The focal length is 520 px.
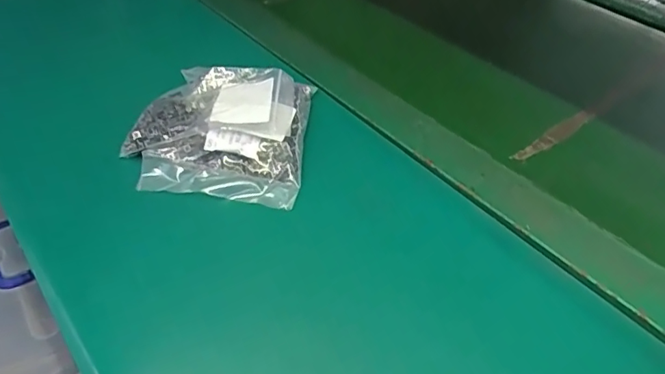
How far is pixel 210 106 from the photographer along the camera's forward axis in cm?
46.0

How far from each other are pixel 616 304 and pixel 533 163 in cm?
16.0

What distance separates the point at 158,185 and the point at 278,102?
12.6cm

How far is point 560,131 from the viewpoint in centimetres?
50.2

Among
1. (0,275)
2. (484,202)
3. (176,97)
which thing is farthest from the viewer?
(0,275)

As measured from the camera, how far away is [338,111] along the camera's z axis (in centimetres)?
50.3

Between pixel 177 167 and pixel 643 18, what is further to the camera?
pixel 643 18

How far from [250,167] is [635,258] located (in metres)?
0.307

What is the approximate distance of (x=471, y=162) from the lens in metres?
0.456

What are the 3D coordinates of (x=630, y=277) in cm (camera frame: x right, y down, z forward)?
(21.3, 6.5, 36.8)

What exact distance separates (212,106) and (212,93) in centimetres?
2.0

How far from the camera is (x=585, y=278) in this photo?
0.362 metres

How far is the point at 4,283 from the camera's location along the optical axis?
77.6 cm

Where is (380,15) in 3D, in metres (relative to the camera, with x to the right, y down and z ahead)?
(0.116, -0.420, 1.262)

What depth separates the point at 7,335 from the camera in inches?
29.38

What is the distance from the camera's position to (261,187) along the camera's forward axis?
424 mm

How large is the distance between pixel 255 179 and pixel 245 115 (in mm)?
58

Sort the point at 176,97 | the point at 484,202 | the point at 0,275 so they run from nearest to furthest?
the point at 484,202 < the point at 176,97 < the point at 0,275

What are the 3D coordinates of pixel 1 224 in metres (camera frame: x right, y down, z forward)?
(-0.544, 0.061, 0.848)

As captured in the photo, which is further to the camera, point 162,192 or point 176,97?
point 176,97

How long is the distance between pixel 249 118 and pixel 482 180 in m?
0.206

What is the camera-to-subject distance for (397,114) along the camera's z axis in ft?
1.687

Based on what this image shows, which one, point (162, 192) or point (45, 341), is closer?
point (162, 192)
